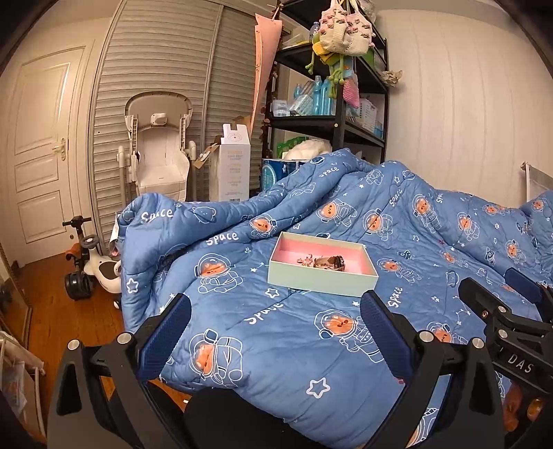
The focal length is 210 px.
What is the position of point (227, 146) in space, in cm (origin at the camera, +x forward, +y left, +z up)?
(68.9, 17.0, 30.3)

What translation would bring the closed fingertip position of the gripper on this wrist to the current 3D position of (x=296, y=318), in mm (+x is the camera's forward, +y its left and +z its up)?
(167, -31, -93)

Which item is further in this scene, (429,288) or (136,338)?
(429,288)

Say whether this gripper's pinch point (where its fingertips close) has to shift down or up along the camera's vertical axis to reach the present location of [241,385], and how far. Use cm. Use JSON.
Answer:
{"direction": "down", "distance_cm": 15.2}

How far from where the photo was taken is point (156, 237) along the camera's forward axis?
1.162 ft

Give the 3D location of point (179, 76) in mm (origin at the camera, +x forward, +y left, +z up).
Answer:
(1118, 708, 1142)

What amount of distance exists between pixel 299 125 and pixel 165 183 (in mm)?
845

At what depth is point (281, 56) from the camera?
2.987ft

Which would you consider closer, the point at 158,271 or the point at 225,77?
the point at 158,271

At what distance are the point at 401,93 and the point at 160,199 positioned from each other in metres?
1.702

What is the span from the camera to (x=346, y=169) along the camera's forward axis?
676 mm

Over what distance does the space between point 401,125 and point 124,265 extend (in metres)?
1.743

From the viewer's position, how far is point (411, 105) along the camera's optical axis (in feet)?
3.653

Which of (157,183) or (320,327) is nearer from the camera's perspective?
(320,327)

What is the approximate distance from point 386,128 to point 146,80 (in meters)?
1.774

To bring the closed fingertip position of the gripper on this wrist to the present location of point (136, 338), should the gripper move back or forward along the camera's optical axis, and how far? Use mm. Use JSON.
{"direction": "back", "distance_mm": 66}

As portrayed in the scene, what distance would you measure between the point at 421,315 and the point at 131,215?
2.060 ft

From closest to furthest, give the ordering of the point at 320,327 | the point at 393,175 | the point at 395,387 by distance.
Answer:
the point at 395,387, the point at 320,327, the point at 393,175

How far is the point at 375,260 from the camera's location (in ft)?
1.631

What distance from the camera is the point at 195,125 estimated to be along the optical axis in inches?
54.39

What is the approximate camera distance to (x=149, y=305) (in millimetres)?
334

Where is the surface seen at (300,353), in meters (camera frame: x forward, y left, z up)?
(0.231, -0.030, -0.150)

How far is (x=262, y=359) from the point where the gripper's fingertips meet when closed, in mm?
148

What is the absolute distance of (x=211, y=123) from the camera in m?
1.480

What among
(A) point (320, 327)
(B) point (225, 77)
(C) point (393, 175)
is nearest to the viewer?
(A) point (320, 327)

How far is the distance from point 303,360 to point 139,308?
0.300 meters

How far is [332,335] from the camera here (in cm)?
26.5
